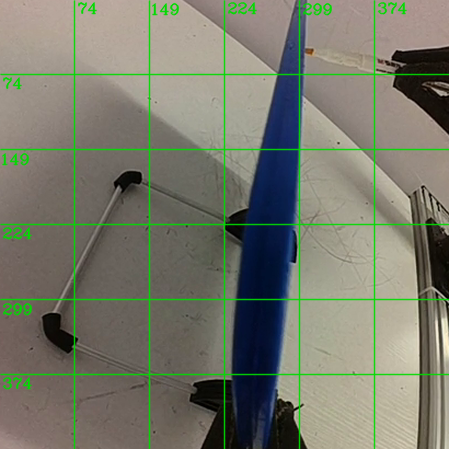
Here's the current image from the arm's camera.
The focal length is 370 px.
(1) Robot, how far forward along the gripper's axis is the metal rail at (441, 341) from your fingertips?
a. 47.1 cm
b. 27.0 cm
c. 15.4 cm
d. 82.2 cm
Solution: b
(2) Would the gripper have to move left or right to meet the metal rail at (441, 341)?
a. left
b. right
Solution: b
